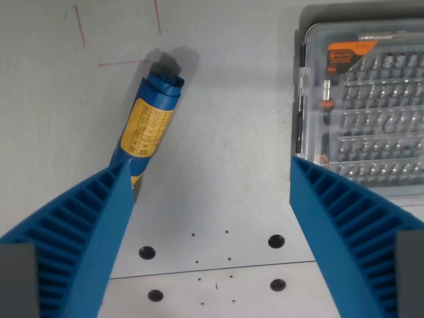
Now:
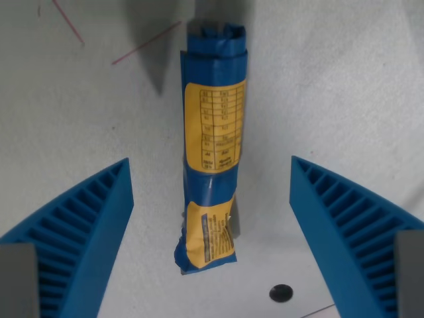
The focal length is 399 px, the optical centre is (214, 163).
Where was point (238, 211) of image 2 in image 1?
[141, 185]
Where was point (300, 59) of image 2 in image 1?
[211, 110]
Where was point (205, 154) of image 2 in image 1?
[133, 142]
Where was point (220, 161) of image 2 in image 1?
[140, 150]
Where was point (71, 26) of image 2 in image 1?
[81, 34]
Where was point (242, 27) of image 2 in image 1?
[183, 80]
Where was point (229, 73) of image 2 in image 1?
[164, 103]
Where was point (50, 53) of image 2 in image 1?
[61, 43]
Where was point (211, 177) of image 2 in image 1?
[131, 157]
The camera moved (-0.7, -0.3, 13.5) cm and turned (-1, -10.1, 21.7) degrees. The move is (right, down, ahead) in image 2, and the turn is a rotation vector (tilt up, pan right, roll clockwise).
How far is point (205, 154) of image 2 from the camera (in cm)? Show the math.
Same point in image 1: (133, 142)
Lens distortion: small
Corrected for the turn = (133, 142) rotated by (1, 10.1, -21.7) degrees = (200, 153)
Shift in x = 200 - 205 = -5 px, too small to triangulate
Depth by eye ≈ 21.6 cm
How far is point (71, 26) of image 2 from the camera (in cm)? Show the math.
Same point in image 1: (81, 34)
Lens distortion: small
Corrected for the turn = (81, 34) rotated by (1, 10.1, -21.7) degrees = (116, 76)
Shift in y = 76 - 26 = 50 px
Pixels from centre = 76 - 163 = -87 px
Depth = (focal length · move down - pixels from centre · move ahead) / shift = (399 · (-0.3) - (-87) · 13.5) / 50 = (-119.7 - (-1174.5)) / 50 = 1054.8 / 50 = 21.1 cm
